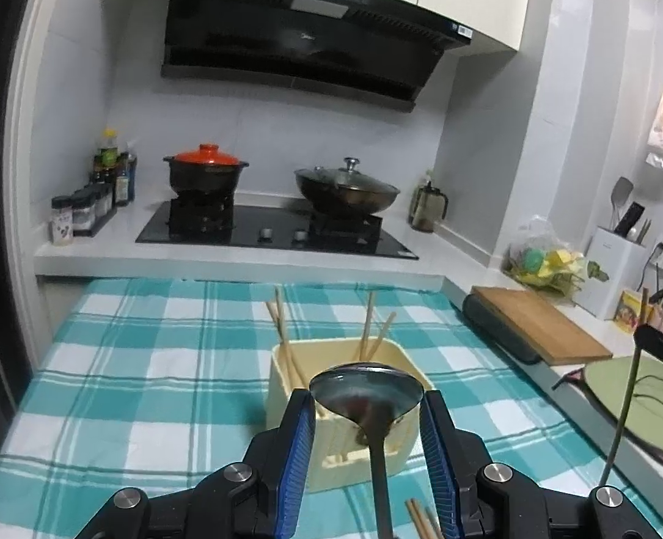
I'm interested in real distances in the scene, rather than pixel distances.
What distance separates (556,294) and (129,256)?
3.774 ft

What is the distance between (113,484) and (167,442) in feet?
0.310

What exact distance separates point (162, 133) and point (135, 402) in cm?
103.7

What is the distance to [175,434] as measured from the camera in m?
0.409

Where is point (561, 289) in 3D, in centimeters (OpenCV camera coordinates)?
(67.4, 4.6, 96.4)

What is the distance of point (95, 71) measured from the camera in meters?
0.862

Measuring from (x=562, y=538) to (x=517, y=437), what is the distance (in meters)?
0.539

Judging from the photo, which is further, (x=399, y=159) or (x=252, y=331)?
(x=399, y=159)

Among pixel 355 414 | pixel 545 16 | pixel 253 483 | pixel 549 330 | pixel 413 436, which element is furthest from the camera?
pixel 545 16

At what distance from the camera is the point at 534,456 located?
17.75 inches

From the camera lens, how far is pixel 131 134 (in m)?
1.140

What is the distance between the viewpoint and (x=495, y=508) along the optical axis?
0.204ft

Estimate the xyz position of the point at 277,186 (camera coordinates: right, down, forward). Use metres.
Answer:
(-0.201, -0.310, 1.369)

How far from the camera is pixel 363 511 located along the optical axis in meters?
0.351

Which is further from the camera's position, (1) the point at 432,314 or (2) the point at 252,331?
(1) the point at 432,314

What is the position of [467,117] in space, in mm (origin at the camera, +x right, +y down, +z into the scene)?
(489, -579, 1261)

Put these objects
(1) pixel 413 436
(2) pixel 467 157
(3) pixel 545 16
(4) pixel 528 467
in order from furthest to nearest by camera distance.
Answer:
(2) pixel 467 157, (3) pixel 545 16, (4) pixel 528 467, (1) pixel 413 436

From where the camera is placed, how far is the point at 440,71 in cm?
132.7

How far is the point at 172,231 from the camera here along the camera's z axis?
0.913m

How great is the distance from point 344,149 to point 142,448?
1.226 m

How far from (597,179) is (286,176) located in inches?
41.65

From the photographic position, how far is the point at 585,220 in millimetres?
953

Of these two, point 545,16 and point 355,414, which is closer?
point 355,414
